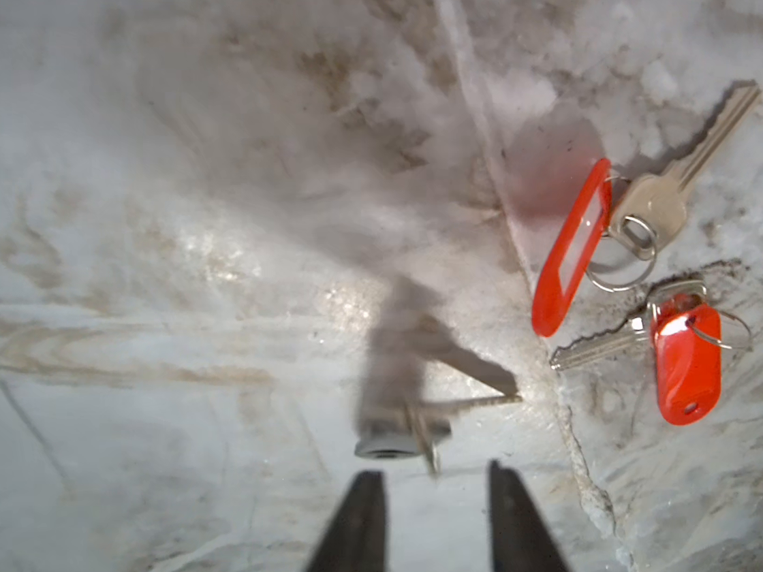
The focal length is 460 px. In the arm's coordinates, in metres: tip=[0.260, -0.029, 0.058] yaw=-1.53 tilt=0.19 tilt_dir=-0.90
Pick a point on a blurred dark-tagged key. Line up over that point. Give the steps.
Blurred dark-tagged key: pixel (402, 423)
Where the gripper would land: (417, 351)
Error right in the picture ~ -0.005 m
Error up in the picture ~ -0.026 m
Picture right, in the arm's axes = (cos(yaw), sin(yaw)) = (cos(-1.53), sin(-1.53)) = (0.041, -0.999)
Picture up, in the arm's axes = (-sin(yaw), cos(yaw)) = (0.999, 0.041)
Move = error right * picture right + error up * picture up = -0.005 * (0.041, -0.999) + (-0.026) * (0.999, 0.041) = (-0.026, 0.004) m
Goal = tip + move = (0.260, -0.029) + (-0.026, 0.004) = (0.234, -0.025) m
Distance to move = sqrt((-0.026)**2 + 0.004**2) = 0.026 m
Lined up before the move (within 0.02 m)? 0.026 >= 0.02, so no
